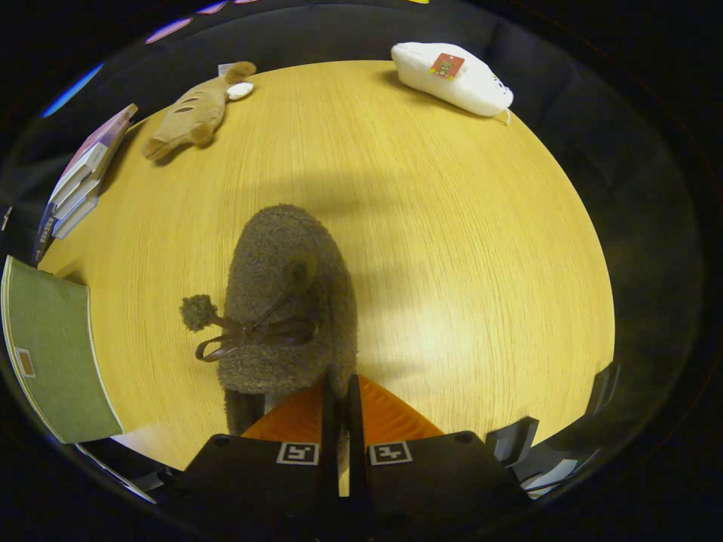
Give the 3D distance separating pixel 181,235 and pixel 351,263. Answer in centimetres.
18.6 centimetres
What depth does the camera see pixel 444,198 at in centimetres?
21.6 centimetres
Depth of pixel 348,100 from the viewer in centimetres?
26.4 centimetres
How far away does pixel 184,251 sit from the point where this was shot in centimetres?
20.4 centimetres
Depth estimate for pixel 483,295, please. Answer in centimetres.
19.1 centimetres
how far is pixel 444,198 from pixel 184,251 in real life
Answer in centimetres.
26.3 centimetres
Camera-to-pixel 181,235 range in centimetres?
20.9 centimetres
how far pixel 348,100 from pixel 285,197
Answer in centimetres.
20.6 centimetres
